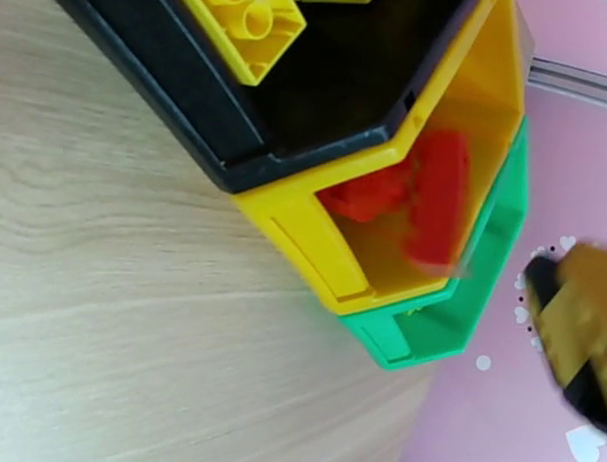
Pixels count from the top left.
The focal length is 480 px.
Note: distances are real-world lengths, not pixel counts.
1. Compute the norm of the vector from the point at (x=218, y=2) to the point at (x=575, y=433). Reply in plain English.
I get 68 centimeters.
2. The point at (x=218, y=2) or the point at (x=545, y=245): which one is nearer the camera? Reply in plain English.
Going with the point at (x=218, y=2).
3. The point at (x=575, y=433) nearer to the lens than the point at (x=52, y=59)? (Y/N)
N.
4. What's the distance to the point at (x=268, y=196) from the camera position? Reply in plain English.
Looks like 18 centimeters.
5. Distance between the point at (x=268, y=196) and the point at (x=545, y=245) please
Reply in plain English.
Somewhere around 55 centimeters.
